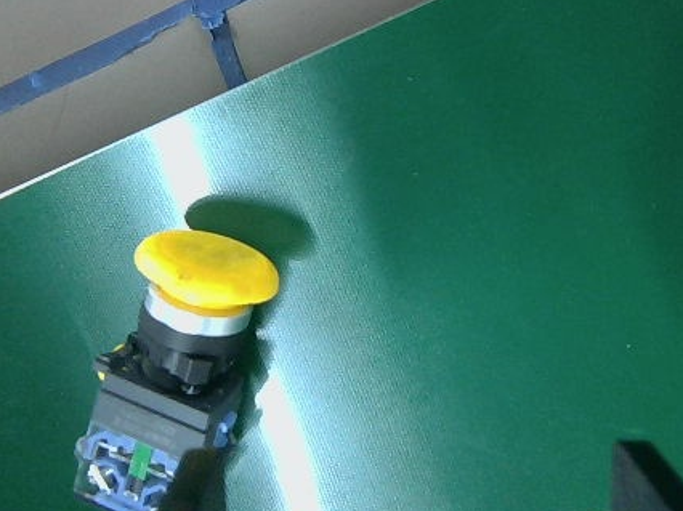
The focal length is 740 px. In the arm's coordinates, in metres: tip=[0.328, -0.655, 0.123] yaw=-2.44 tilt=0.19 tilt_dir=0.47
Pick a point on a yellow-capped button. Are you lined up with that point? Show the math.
Yellow-capped button: pixel (204, 273)
Going straight down, the gripper lands at: (435, 397)
Gap right in the picture: about -0.061 m
Gap up in the picture: about 0.038 m
Picture right, in the arm's axes = (cos(yaw), sin(yaw)) = (cos(-2.44), sin(-2.44)) = (-0.764, -0.645)
Picture up, in the arm's axes = (-sin(yaw), cos(yaw)) = (0.645, -0.764)
Move = gap right * picture right + gap up * picture up = -0.061 * (-0.764, -0.645) + 0.038 * (0.645, -0.764) = (0.071, 0.010) m
New position = tip + move = (0.328, -0.655) + (0.071, 0.010) = (0.399, -0.645) m
Distance to move = sqrt(0.071^2 + 0.010^2) = 0.072 m
Lined up (within 0.02 m)? 0.072 >= 0.02, so no
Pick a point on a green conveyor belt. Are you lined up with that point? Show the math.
Green conveyor belt: pixel (517, 185)
Going straight down, the gripper lands at: (435, 397)
Gap right in the picture: about 0.023 m
Gap up in the picture: about 0.060 m
Picture right, in the arm's axes = (cos(yaw), sin(yaw)) = (cos(-2.44), sin(-2.44)) = (-0.764, -0.645)
Picture up, in the arm's axes = (-sin(yaw), cos(yaw)) = (0.645, -0.764)
Move = gap right * picture right + gap up * picture up = 0.023 * (-0.764, -0.645) + 0.060 * (0.645, -0.764) = (0.021, -0.061) m
New position = tip + move = (0.328, -0.655) + (0.021, -0.061) = (0.349, -0.716) m
Distance to move = sqrt(0.021^2 + (-0.061)^2) = 0.065 m
Lined up (within 0.02 m)? 0.065 >= 0.02, so no
